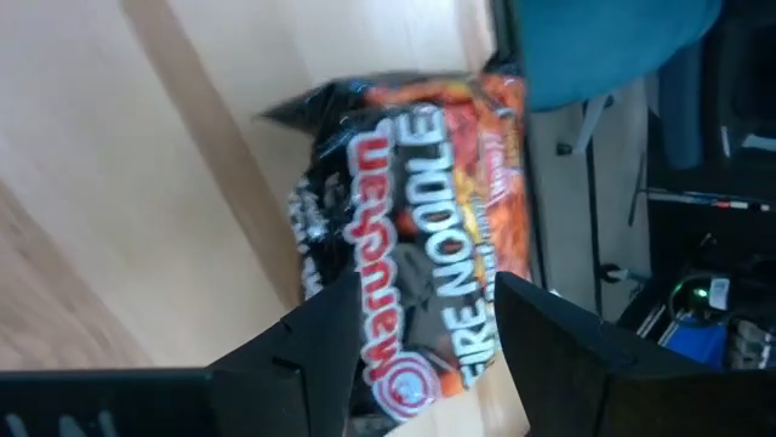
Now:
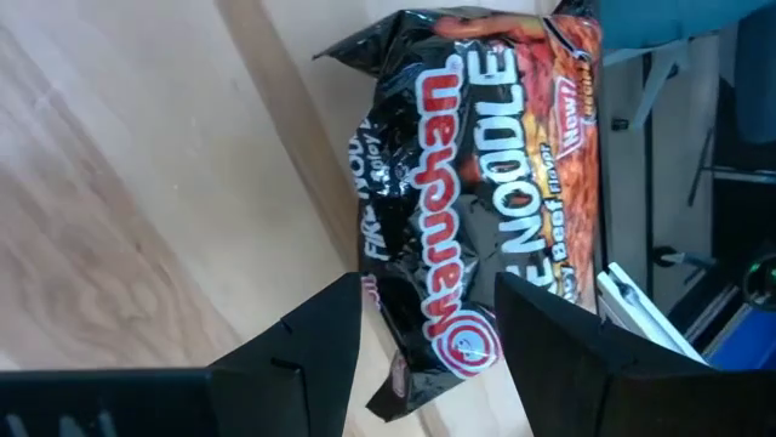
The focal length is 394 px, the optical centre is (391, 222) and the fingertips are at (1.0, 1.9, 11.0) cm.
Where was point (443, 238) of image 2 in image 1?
[380, 286]
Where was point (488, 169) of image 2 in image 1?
[421, 220]
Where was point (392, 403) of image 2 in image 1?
out of view
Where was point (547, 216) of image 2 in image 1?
[479, 260]
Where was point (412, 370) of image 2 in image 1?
[353, 416]
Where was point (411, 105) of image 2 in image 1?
[344, 166]
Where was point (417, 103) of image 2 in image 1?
[350, 165]
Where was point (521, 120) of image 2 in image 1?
[451, 174]
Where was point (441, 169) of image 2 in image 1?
[377, 222]
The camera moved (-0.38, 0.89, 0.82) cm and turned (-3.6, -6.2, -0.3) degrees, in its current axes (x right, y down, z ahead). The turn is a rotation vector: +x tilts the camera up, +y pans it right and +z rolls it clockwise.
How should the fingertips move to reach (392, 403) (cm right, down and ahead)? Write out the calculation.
Same point in image 1: out of view, so can't triangulate
Depth by eye: about 13.2 cm
Right of the camera = (x - centre x) * depth / focal length = (392 - 391) * 13.2 / 394 = 0.0 cm
Down from the camera = (y - centre y) * depth / focal length = (403 - 222) * 13.2 / 394 = 6.1 cm
Offset = (right, down, depth) - fingertips = (0.0, 6.1, 13.2) - (1.0, 1.9, 11.0) = (-1.0, 4.2, 2.2) cm
Between the fingers? no
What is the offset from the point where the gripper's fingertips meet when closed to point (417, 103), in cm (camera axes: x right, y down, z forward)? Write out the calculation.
Same point in image 1: (350, 165)
Lens distortion: small
With the camera's turn undone = (350, 165) rotated by (3.6, 6.2, 0.3) degrees = (393, 140)
Disparity in y = 140 - 103 = 37 px
Pixels from centre = 140 - 222 = -82 px
Depth = (focal length * move down - pixels from centre * move ahead) / disparity = (394 * 0.89 - (-82) * 0.82) / 37 = (350.66 - (-67.24)) / 37 = 417.9 / 37 = 11.3 cm
Right of the camera = (x - centre x) * depth / focal length = (417 - 391) * 11.3 / 394 = 0.7 cm
Down from the camera = (y - centre y) * depth / focal length = (103 - 222) * 11.3 / 394 = -3.4 cm
Offset = (right, down, depth) - fingertips = (0.7, -3.4, 11.3) - (1.0, 1.9, 11.0) = (-0.3, -5.3, 0.3) cm
Between the fingers? no
